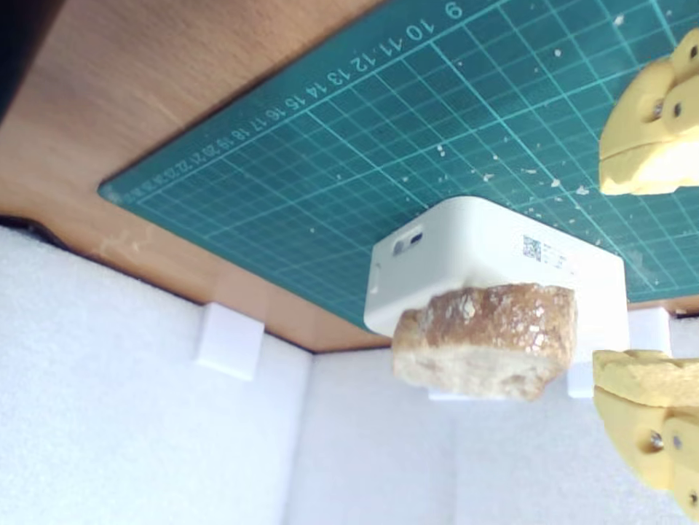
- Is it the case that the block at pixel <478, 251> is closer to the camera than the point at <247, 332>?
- Yes
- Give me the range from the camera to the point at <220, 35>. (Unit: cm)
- About 24.7 cm.
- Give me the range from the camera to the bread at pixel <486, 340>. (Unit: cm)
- That's 26.6 cm.
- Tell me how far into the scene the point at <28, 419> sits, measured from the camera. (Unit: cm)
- Around 43.2 cm.
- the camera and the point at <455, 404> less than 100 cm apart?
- Yes
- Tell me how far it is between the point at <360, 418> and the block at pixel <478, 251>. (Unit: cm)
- It comes to 34.8 cm.
